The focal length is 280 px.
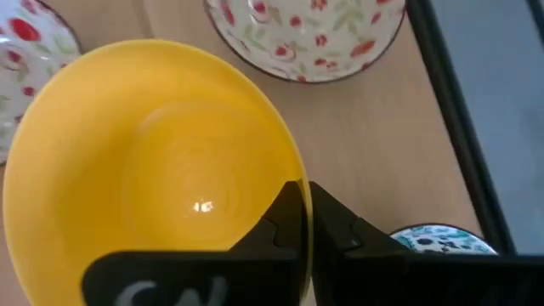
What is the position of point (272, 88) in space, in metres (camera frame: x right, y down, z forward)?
(0.002, -0.049, 0.214)

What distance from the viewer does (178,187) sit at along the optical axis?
0.136 metres

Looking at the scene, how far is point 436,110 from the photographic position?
0.231 metres

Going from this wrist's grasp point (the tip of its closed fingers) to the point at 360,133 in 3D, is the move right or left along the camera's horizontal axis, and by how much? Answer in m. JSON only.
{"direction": "right", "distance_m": 0.061}

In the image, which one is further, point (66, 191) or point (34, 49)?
point (34, 49)

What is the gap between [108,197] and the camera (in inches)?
5.15

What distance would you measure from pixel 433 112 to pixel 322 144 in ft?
0.335

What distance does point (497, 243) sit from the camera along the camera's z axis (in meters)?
0.245

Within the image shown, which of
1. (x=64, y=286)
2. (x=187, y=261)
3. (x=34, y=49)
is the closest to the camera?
(x=187, y=261)

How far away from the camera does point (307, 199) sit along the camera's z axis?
0.282ft

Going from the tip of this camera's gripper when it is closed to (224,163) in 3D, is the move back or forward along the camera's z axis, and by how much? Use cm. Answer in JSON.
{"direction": "forward", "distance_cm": 2.5}

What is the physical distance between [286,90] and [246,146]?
99mm

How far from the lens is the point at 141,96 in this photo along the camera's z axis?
0.121m

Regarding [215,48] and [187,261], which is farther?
[215,48]

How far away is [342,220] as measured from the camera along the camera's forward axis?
0.234 feet

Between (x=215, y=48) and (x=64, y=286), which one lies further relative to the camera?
(x=215, y=48)

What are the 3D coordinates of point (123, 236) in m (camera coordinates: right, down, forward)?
(-0.071, 0.041, 0.132)

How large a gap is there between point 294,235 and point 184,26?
0.713ft

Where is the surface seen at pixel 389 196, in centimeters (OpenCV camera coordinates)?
(9.4, 3.5, 21.6)

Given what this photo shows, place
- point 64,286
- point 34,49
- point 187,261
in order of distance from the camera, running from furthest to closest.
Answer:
point 34,49 > point 64,286 > point 187,261

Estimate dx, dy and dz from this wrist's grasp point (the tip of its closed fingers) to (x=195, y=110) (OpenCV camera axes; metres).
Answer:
(-0.046, -0.038, 0.019)

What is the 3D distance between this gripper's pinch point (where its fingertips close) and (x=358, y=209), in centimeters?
12.0

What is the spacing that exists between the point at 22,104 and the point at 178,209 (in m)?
0.172

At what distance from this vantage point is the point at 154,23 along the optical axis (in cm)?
22.4

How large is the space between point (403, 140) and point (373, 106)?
3.7 centimetres

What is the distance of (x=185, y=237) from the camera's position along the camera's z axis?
0.138 meters

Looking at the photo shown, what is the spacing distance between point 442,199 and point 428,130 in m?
0.057
